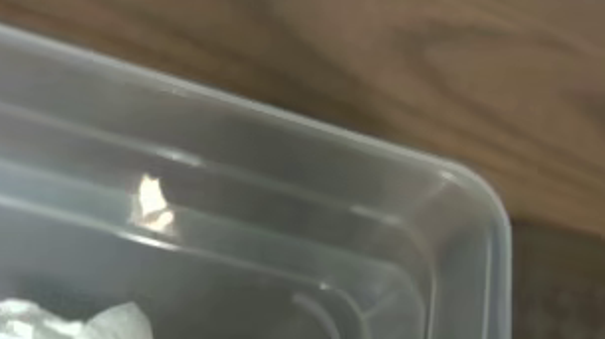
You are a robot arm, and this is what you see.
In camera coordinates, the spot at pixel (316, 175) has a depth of 19.1 centimetres.
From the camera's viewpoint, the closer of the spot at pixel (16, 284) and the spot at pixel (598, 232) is the spot at pixel (16, 284).
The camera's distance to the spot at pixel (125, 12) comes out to 29.9 centimetres.
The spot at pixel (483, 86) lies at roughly 32.5 centimetres from the camera.
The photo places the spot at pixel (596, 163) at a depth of 32.0 centimetres.
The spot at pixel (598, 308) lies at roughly 28.1 centimetres from the camera.
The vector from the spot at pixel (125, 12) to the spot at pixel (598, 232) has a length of 24.3 centimetres.
